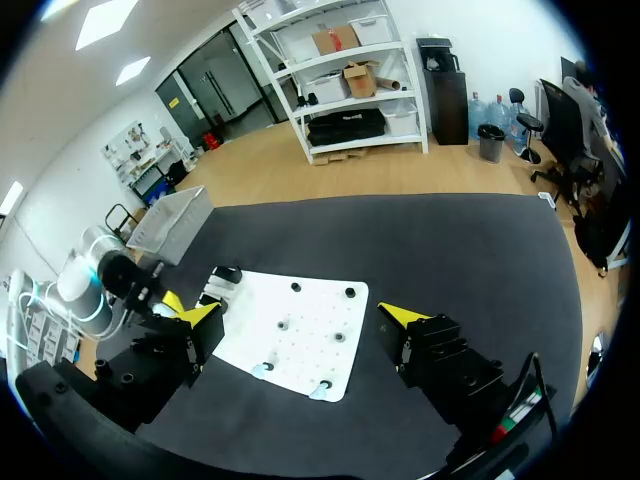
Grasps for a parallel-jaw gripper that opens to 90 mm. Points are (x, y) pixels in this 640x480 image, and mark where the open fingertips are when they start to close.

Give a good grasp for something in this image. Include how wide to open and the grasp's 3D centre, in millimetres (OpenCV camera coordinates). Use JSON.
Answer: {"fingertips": [[311, 383], [337, 396]], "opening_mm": 35, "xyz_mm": [20, 178, 192]}

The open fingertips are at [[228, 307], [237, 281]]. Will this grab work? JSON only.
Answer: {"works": false, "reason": "finger_hits_object"}

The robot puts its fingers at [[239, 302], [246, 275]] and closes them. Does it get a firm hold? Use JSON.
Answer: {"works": false, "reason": "finger_hits_object"}

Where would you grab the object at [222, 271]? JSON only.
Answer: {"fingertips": [[227, 291], [237, 264]]}

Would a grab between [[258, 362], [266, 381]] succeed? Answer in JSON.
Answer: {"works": true}

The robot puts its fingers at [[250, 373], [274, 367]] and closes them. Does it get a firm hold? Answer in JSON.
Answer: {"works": false, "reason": "slips"}

